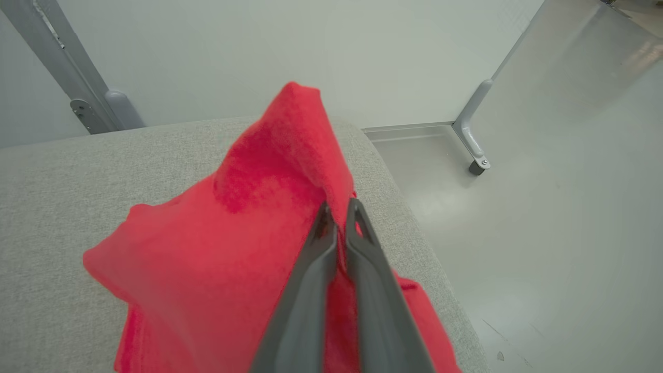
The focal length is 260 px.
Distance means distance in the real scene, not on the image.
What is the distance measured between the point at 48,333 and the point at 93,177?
5.55 inches

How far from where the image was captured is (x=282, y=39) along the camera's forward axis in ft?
1.704

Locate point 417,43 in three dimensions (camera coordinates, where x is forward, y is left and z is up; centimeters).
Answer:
(61.7, -21.1, 34.6)

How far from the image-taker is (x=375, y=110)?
76.4 cm

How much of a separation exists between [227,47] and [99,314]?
49.0 centimetres

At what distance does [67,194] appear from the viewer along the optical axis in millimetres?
231

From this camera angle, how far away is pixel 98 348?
0.564 feet

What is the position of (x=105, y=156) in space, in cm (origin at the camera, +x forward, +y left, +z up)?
(26.4, 23.8, 3.1)

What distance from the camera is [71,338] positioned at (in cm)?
17.2

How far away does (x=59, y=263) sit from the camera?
0.643ft

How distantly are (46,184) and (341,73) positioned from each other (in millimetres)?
566

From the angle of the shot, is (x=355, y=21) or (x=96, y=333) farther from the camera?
(x=355, y=21)

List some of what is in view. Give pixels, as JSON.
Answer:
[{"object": "pale glossy floor", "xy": [544, 249]}, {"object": "garment", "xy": [248, 244]}]

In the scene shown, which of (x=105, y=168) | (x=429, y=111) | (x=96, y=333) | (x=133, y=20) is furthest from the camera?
(x=429, y=111)

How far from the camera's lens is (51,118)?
0.497m

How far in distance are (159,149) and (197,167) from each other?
5.1 centimetres

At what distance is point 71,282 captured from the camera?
19.1 cm

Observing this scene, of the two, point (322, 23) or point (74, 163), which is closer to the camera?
point (74, 163)
